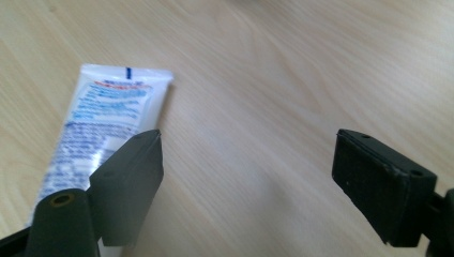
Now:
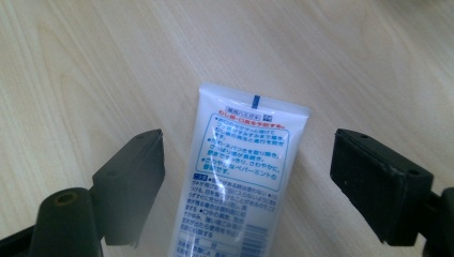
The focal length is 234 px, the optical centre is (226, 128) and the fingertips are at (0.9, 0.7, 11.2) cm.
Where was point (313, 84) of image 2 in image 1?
[180, 57]
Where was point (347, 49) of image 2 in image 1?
[205, 31]
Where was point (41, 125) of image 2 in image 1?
out of view
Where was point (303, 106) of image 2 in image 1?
[167, 70]
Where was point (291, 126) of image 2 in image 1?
[156, 85]
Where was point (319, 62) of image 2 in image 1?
[184, 42]
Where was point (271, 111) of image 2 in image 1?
[141, 79]
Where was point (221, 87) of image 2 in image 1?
[99, 66]
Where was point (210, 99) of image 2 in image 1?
[89, 75]
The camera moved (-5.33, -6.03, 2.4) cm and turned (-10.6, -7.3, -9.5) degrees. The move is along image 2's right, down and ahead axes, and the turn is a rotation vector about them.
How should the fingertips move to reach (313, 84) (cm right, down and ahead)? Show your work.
In image 1: (180, 57)
Lens distortion: small
With the camera's turn undone = (180, 57) rotated by (10.6, 7.3, 9.5) degrees = (225, 3)
Disparity in x = 225 - 313 = -88 px
Pixels from centre = 225 - 226 = -1 px
Depth = (focal length * move right - pixels from centre * move ahead) / disparity = (234 * (-5.33) - (-1) * 2.4) / (-88) = (-1247.22 - (-2.4)) / (-88) = -1244.82 / (-88) = 14.1 cm
Right of the camera = (x - centre x) * depth / focal length = (313 - 226) * 14.1 / 234 = 5.2 cm
Down from the camera = (y - centre y) * depth / focal length = (84 - 128) * 14.1 / 234 = -2.7 cm
Offset = (right, down, depth) - fingertips = (5.2, -2.7, 14.1) - (0.9, 0.7, 11.2) = (4.3, -3.4, 2.9) cm
Between the fingers? no
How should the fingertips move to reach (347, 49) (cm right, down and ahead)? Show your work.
In image 1: (205, 31)
Lens distortion: small
With the camera's turn undone = (205, 31) rotated by (10.6, 7.3, 9.5) degrees = (256, -25)
Disparity in x = 256 - 347 = -91 px
Pixels from centre = 256 - 226 = 30 px
Depth = (focal length * move right - pixels from centre * move ahead) / disparity = (234 * (-5.33) - 30 * 2.4) / (-91) = (-1247.22 - 72) / (-91) = -1319.22 / (-91) = 14.5 cm
Right of the camera = (x - centre x) * depth / focal length = (347 - 226) * 14.5 / 234 = 7.5 cm
Down from the camera = (y - centre y) * depth / focal length = (49 - 128) * 14.5 / 234 = -4.9 cm
Offset = (right, down, depth) - fingertips = (7.5, -4.9, 14.5) - (0.9, 0.7, 11.2) = (6.6, -5.6, 3.3) cm
Between the fingers? no
